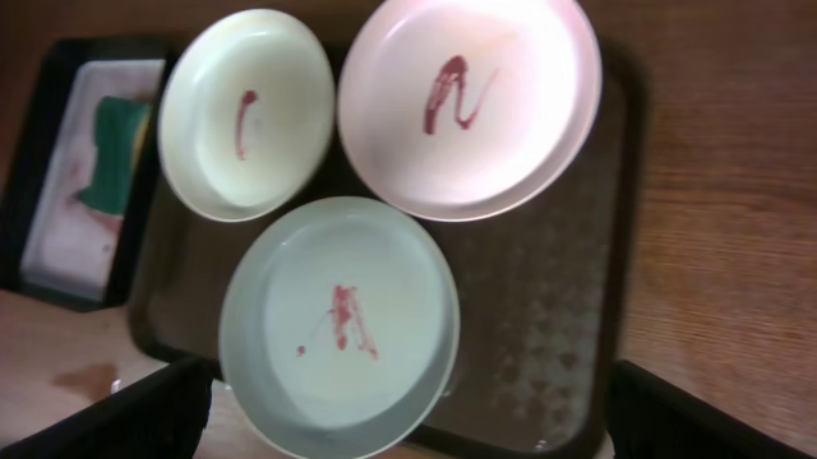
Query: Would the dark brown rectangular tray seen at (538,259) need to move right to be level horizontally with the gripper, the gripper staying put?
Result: No.
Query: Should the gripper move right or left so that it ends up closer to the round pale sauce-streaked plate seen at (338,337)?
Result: left
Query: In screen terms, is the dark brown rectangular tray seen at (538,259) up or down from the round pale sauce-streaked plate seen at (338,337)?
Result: up
